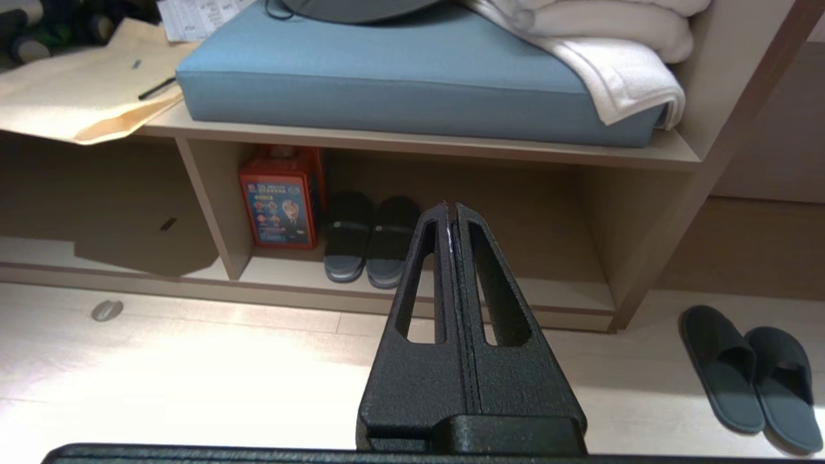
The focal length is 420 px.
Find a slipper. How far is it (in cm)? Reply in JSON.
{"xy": [723, 356], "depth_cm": 83.0}
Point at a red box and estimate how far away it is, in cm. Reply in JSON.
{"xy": [281, 179], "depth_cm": 83.1}
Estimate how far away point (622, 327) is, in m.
0.870
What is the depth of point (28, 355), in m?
0.812
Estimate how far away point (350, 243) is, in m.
0.918
